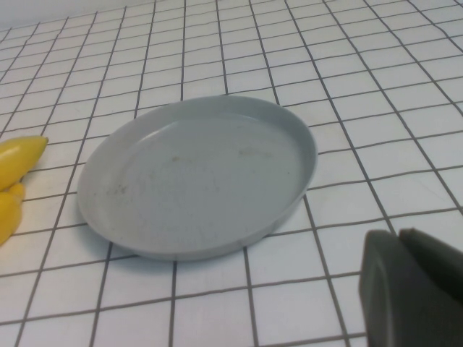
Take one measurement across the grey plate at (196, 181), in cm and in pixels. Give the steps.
Actual size ≈ 18.7 cm
Edge pixels: (79, 209), (316, 149)
Size in pixels = sqrt((316 - 79)^2 + (209 - 149)^2) = 244 px
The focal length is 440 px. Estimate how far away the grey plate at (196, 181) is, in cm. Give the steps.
Distance from the camera = focal length * actual size / size in pixels = 440 * 18.7 / 244 = 33.7 cm
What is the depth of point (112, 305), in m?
0.281
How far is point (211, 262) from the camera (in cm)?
29.4
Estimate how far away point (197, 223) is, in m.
0.320
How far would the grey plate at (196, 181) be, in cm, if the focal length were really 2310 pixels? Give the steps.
Distance from the camera = focal length * actual size / size in pixels = 2310 * 18.7 / 244 = 177.0 cm
